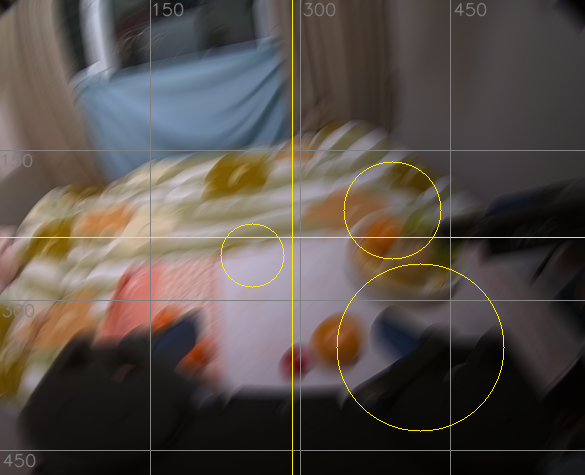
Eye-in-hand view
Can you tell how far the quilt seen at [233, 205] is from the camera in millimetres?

921 mm or so.

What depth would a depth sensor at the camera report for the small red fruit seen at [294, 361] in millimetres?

I'd say 296 mm.

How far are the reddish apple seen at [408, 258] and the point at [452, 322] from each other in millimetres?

Looks like 117 mm.

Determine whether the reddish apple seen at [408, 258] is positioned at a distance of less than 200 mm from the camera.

Nope

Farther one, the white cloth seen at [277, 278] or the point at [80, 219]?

It would be the point at [80, 219].

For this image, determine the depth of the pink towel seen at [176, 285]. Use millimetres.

It's roughly 435 mm from the lens.

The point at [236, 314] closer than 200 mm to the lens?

Nope

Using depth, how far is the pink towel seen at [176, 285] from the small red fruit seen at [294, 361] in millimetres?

About 252 mm.

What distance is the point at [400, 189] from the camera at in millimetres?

Its depth is about 906 mm.

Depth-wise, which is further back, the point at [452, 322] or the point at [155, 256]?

The point at [155, 256] is further.

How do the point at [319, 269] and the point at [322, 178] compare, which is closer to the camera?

The point at [319, 269], by the look of it.

